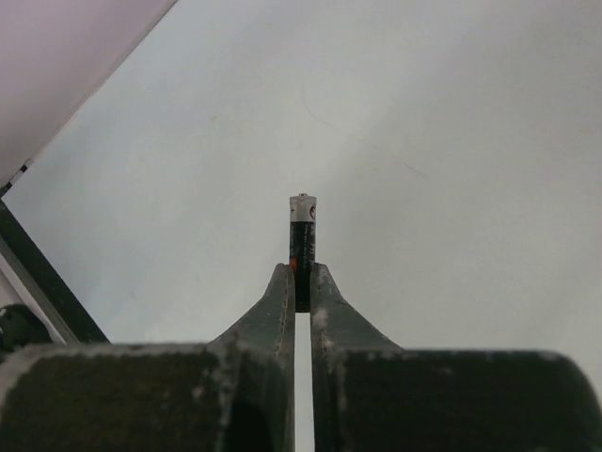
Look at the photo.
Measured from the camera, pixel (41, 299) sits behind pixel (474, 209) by 4 inches.
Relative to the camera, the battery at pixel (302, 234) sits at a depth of 5 inches.
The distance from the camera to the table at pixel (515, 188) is 13 inches.
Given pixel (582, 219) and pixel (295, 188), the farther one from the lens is pixel (295, 188).
